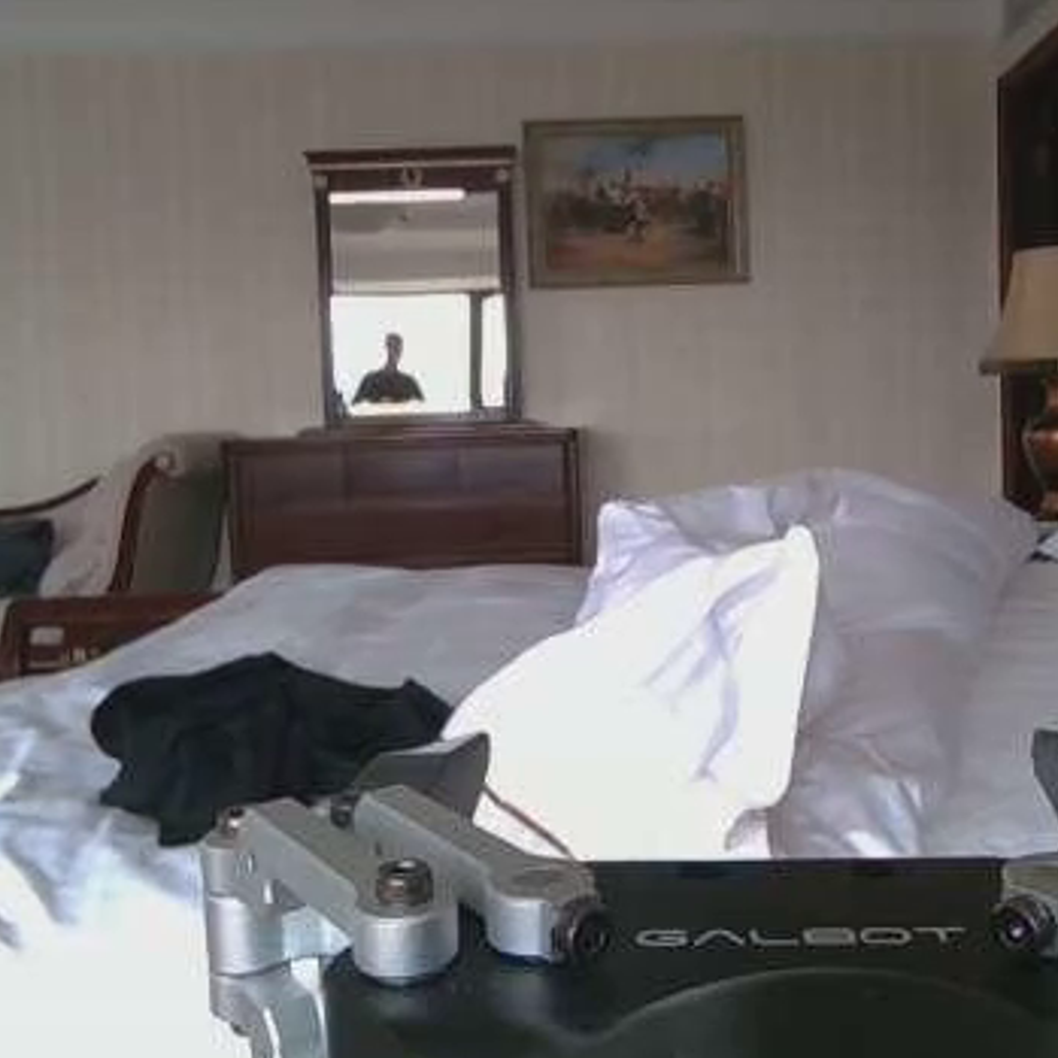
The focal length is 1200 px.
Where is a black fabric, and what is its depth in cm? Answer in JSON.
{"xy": [247, 732], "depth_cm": 99.0}
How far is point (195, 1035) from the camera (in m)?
0.753
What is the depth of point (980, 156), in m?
4.421
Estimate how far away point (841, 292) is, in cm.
442.8
